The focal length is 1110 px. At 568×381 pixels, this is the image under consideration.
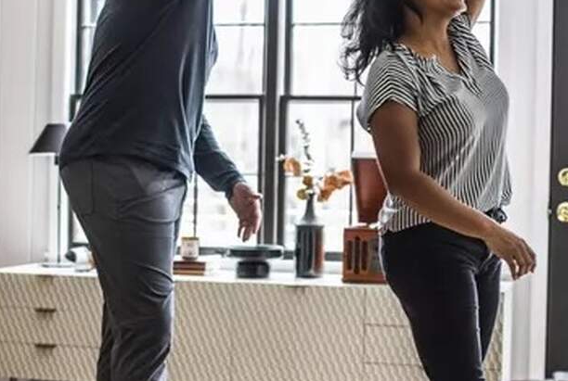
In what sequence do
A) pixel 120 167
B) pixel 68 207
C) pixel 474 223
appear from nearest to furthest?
1. pixel 474 223
2. pixel 120 167
3. pixel 68 207

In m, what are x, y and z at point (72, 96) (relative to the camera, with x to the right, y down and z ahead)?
(-0.89, -0.39, 4.73)

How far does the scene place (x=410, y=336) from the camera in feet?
12.5

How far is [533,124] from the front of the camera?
4206mm

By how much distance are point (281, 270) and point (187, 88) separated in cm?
182

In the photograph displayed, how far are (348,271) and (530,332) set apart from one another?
0.78 metres

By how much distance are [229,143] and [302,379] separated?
44.7 inches

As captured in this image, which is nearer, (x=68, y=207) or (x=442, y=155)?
(x=442, y=155)

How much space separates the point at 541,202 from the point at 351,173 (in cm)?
74

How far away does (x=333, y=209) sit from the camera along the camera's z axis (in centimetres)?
444

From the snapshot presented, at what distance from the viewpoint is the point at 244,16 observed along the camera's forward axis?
460 centimetres

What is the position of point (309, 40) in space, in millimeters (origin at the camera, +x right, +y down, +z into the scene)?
(104, -605, 4503)

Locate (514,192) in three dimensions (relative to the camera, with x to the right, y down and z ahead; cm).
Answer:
(89, 1, 423)

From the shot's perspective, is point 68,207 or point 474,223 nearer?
point 474,223

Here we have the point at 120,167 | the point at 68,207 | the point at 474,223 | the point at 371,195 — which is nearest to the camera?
the point at 474,223

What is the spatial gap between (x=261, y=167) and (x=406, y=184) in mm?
2323

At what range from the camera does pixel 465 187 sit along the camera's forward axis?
2.36 metres

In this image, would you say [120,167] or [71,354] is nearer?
[120,167]

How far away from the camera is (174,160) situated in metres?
2.66

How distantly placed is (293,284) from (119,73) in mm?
1481

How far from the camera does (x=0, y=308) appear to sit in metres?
4.25

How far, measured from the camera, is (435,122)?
7.68 ft

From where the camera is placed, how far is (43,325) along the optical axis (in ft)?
13.8
